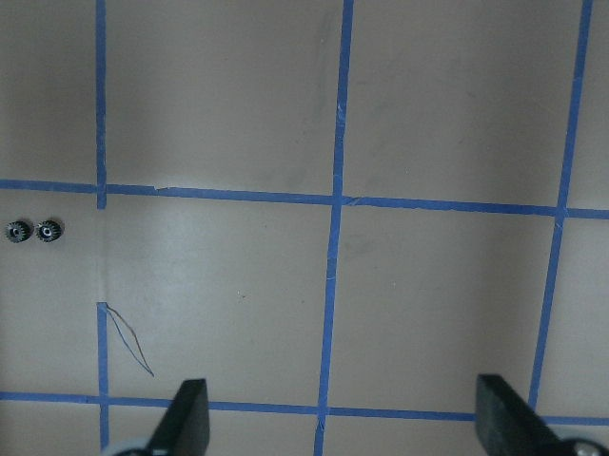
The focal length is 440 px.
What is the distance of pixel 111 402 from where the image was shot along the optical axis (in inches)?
19.66

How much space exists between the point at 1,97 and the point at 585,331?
0.669 meters

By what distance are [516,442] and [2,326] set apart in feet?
1.766

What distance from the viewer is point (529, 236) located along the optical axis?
0.473 metres

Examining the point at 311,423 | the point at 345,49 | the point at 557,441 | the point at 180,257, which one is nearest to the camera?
the point at 557,441

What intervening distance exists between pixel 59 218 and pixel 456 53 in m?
0.442

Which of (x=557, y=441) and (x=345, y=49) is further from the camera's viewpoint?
(x=345, y=49)

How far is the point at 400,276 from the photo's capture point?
1.571 ft

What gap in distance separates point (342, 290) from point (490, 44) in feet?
0.962

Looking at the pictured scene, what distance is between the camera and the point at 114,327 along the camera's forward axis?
0.485 meters

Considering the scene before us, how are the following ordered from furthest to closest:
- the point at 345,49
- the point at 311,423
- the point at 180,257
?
the point at 311,423 → the point at 180,257 → the point at 345,49

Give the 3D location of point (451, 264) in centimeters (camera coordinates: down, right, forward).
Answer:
(3.9, 15.6, 47.7)

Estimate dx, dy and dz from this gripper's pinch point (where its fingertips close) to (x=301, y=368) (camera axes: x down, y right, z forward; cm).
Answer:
(9.9, -1.8, 33.5)

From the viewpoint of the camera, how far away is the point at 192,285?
1.570ft

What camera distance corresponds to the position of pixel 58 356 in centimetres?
49.0

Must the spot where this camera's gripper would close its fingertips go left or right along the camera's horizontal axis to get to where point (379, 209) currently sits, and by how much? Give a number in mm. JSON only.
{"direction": "right", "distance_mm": 65}

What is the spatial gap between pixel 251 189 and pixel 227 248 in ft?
0.224

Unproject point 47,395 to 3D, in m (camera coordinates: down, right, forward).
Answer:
(0.190, -0.293, 0.498)

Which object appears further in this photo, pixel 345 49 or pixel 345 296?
pixel 345 296

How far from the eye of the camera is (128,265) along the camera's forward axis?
47.4 cm

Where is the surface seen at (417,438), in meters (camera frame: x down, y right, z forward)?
(0.243, 0.128, 0.510)

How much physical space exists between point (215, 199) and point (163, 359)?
0.190 metres

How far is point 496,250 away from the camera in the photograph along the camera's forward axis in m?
0.475

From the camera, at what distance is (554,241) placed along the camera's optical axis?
0.474 m

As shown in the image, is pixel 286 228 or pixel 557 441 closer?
pixel 557 441

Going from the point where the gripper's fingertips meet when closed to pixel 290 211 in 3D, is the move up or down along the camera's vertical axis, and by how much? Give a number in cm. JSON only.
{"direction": "up", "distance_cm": 7.5}

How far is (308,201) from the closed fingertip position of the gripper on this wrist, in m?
0.317
